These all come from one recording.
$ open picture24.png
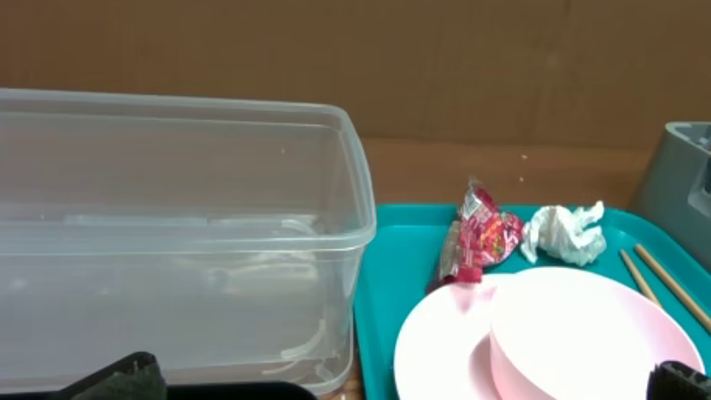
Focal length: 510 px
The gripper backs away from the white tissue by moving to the left.
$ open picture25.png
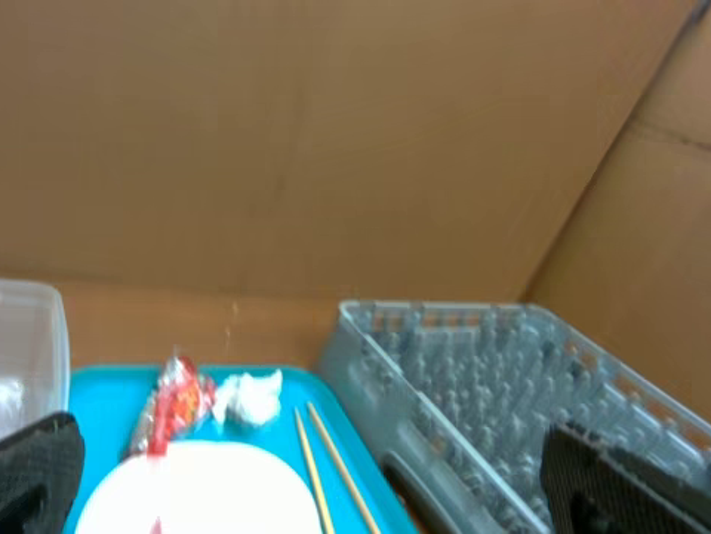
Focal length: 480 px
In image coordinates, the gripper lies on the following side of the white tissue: right.
